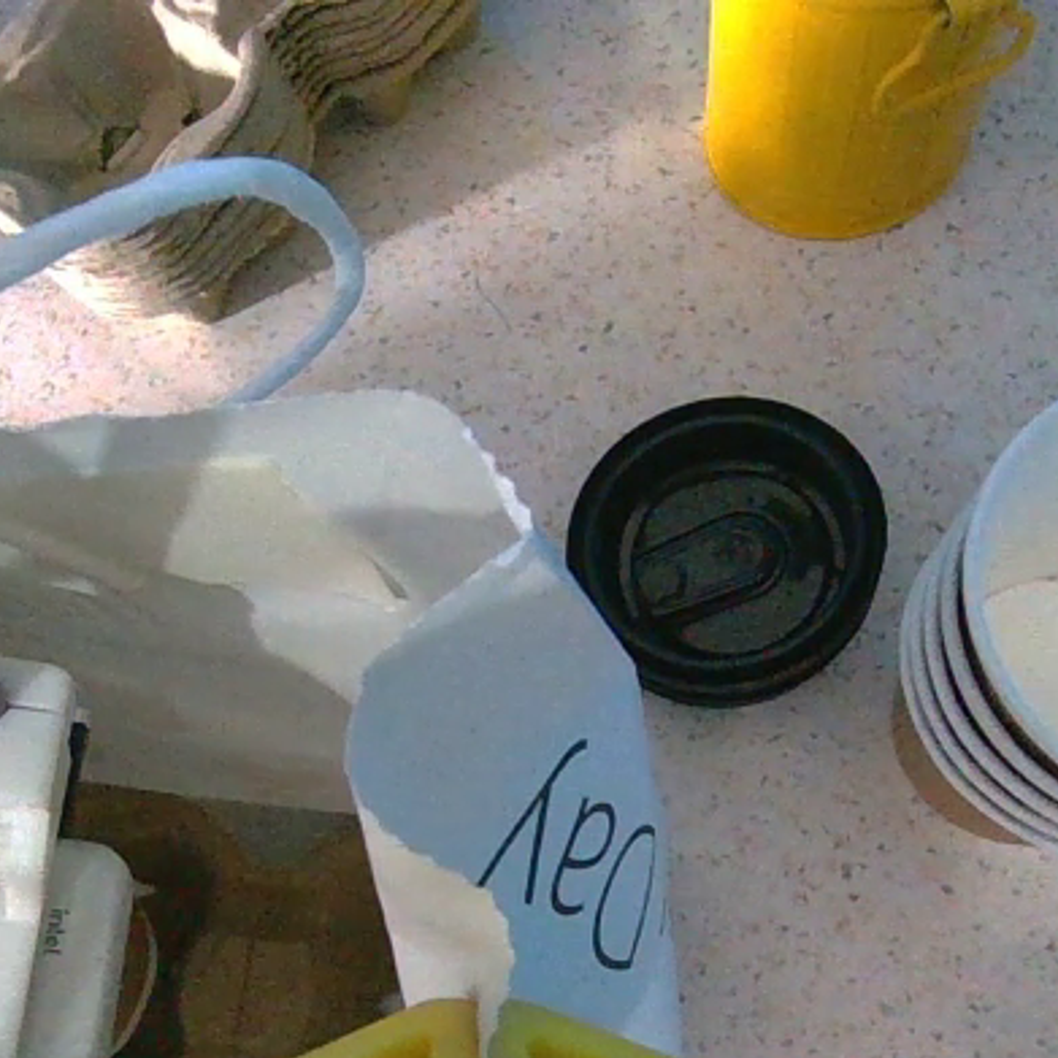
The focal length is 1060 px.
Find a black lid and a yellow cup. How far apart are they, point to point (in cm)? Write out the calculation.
Black lid: pixel (726, 529), depth ≈ 32.2 cm
Yellow cup: pixel (842, 101), depth ≈ 30.8 cm
Offset in the image plane ≈ 12.8 cm
Depth offset = 32.2 - 30.8 = 1.4 cm
Distance = √(offset in the image plane² + depth offset²) = √(12.8² + 1.4²) = 12.9 cm
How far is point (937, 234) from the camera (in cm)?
36.2
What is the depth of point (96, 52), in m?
0.371
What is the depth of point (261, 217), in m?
0.370
